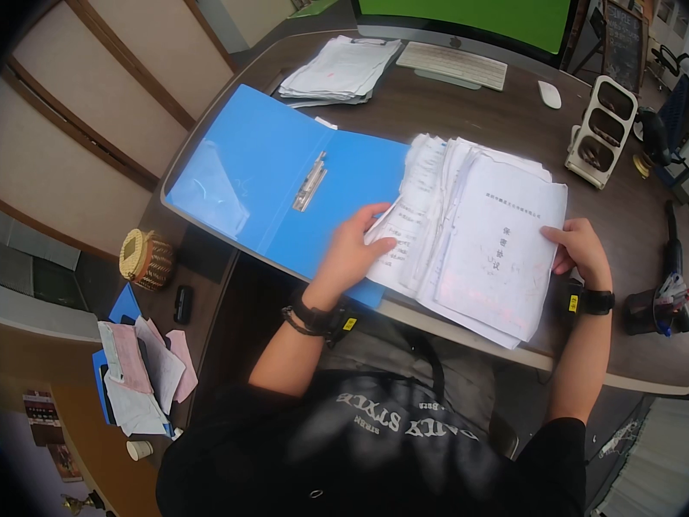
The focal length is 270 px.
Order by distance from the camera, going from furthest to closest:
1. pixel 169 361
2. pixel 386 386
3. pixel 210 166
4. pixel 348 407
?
1. pixel 169 361
2. pixel 210 166
3. pixel 386 386
4. pixel 348 407

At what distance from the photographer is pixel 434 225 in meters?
0.413

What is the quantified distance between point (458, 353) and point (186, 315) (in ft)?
2.379

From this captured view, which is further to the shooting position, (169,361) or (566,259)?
(169,361)

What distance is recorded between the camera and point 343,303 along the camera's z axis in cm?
38.4

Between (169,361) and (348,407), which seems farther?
(169,361)

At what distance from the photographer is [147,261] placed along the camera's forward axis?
0.615 m

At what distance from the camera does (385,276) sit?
0.389 meters

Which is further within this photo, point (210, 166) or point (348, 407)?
point (210, 166)

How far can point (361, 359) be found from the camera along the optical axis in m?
0.499

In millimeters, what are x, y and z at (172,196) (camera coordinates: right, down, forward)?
(-360, -128, 458)

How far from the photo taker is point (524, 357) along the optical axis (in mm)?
337

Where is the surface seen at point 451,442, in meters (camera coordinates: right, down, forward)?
(0.137, 0.243, 0.267)

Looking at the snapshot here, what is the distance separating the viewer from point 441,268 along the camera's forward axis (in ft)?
1.256

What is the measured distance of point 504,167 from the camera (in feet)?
1.346

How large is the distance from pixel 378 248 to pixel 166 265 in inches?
25.51

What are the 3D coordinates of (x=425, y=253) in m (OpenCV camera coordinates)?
(0.126, -0.009, 0.400)

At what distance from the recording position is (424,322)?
39.7 centimetres

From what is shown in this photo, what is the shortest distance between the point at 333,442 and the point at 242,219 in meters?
0.422

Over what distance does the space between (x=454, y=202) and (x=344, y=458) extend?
40.2 cm

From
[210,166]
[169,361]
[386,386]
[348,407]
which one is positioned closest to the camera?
[348,407]

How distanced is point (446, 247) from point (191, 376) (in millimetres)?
725

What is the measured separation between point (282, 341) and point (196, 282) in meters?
0.459
